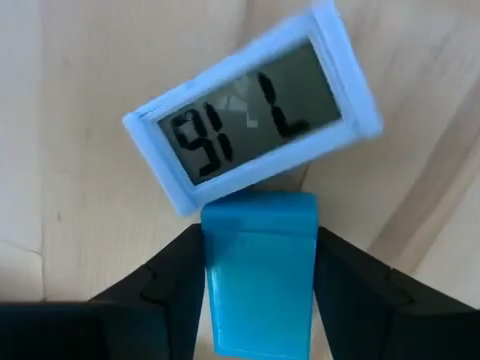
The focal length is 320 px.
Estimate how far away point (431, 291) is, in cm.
6.3
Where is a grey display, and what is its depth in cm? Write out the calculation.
Location: (270, 106)
Endpoints: (176, 154), (325, 79)
Size in pixels = √((325 - 176)² + (154 - 79)²) = 167 px
True size ≈ 4.3 cm
Depth = focal length · true size / size in pixels = 320 · 4.3 / 167 = 8.2 cm
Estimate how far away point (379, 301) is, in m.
0.061
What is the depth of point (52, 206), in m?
0.126
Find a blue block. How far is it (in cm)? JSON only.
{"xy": [259, 225], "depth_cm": 9.0}
